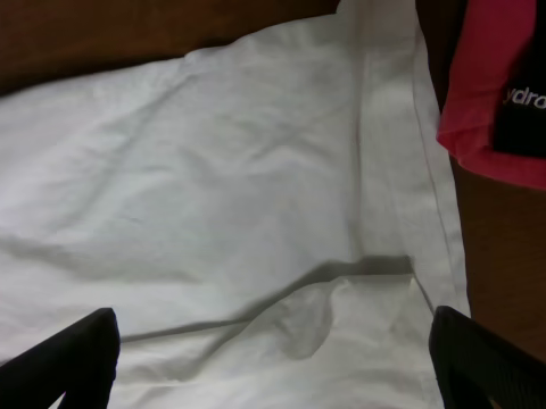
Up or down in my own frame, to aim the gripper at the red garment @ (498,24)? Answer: up
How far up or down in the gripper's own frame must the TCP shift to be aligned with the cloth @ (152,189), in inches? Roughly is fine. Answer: down by 1
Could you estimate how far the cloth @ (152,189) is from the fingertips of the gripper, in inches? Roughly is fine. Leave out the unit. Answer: 8
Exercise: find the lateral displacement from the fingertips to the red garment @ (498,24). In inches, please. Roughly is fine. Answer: right by 5
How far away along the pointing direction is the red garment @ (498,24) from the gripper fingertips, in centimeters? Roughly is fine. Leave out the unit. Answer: 15
